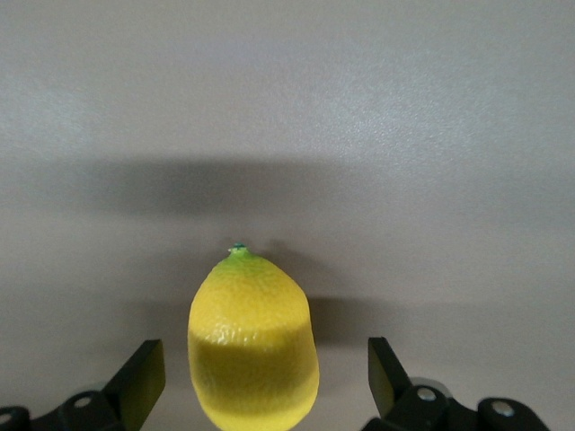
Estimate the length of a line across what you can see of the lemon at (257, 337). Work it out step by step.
True size ≈ 5.8 cm
Endpoints: (188, 337), (313, 337)
Apparent size = 313 − 188 = 125 px
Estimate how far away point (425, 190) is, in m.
0.18
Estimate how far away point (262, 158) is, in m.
0.18
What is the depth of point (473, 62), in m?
0.17
